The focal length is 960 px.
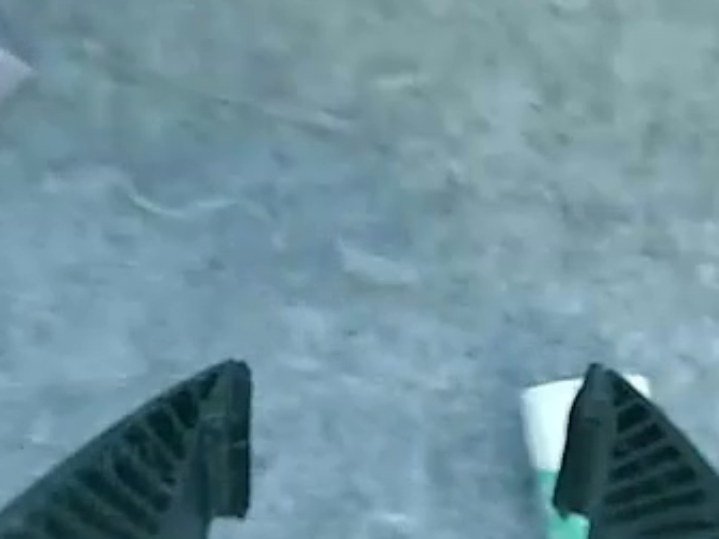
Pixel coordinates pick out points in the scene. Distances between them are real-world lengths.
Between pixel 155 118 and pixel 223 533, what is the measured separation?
8.2 centimetres

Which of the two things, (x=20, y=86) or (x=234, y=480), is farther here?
(x=20, y=86)

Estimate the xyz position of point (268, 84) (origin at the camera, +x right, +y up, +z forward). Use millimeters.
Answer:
(-18, 37, 189)

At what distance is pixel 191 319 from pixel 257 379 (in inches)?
0.70

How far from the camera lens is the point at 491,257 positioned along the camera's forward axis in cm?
17.7

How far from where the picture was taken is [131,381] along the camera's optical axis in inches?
7.41

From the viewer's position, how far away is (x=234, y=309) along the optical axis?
0.610 feet

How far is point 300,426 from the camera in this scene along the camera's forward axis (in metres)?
0.181

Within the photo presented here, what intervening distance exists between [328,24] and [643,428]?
106 mm

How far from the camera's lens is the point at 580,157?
0.576 feet

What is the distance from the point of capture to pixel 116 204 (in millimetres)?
193

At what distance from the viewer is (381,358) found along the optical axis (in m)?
0.179

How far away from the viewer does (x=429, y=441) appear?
176 mm

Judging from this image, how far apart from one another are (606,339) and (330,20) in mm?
80

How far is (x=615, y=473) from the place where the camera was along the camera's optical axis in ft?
0.354

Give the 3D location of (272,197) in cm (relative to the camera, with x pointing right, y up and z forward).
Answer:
(-1.7, 1.4, 18.7)

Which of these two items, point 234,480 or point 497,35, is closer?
point 234,480

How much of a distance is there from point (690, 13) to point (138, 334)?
12.0cm

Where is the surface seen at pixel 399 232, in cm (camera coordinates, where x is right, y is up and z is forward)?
(0.7, 0.7, 18.1)

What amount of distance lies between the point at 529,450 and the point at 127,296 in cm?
8.2
